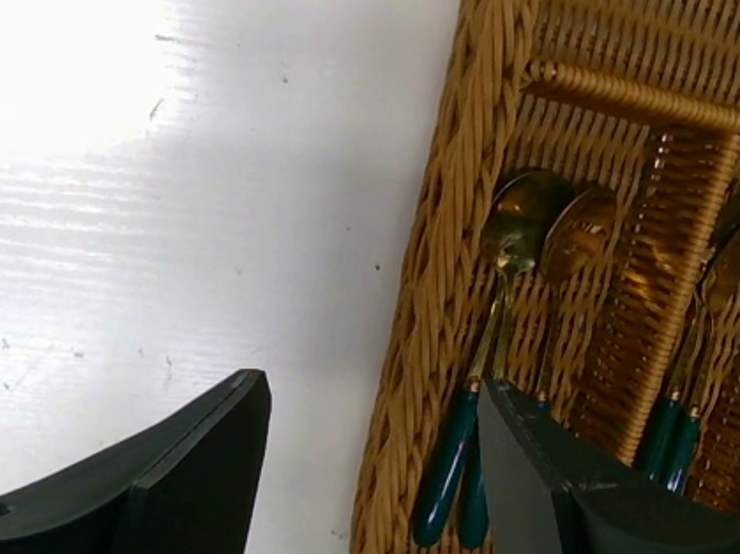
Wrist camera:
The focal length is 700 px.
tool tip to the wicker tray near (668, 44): 23.0 cm.
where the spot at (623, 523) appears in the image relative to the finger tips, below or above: Below.
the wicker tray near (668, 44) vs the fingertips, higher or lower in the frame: Higher.
